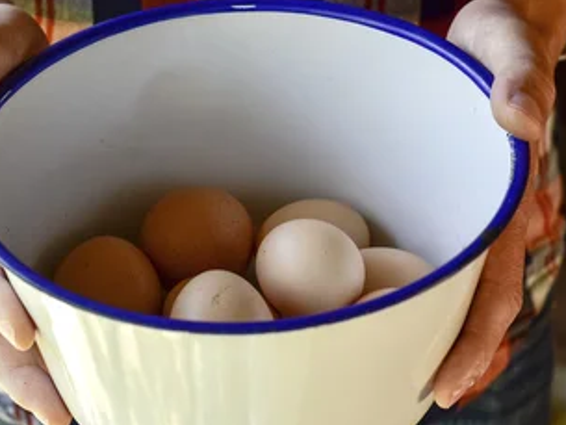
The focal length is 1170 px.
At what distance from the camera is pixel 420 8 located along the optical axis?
1.94 feet

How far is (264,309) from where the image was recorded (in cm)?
46

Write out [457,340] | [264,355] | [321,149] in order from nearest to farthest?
[264,355], [457,340], [321,149]

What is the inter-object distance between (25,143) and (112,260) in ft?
0.20

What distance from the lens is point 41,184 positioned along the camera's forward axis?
493 mm

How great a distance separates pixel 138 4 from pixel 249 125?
0.08m

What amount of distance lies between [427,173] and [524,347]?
0.18 metres

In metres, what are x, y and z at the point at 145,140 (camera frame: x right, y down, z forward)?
(-0.06, -0.03, 0.53)

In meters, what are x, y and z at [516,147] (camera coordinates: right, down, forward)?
(0.09, -0.02, 0.43)

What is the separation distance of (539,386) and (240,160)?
0.24 meters

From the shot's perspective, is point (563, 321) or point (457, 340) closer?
point (457, 340)

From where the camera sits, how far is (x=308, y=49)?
508 mm

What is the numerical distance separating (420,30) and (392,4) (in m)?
0.11

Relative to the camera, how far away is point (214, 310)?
0.45m

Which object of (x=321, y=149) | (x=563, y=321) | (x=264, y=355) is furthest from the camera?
(x=563, y=321)

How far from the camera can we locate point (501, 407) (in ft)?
2.12

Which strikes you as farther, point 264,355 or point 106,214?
point 106,214

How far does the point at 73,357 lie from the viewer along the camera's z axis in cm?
41

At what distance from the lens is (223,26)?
1.63 feet

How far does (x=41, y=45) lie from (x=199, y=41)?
0.07 m

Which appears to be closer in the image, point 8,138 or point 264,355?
point 264,355

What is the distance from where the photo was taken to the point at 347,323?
38 centimetres

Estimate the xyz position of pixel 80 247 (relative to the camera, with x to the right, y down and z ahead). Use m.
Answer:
(-0.09, 0.01, 0.49)
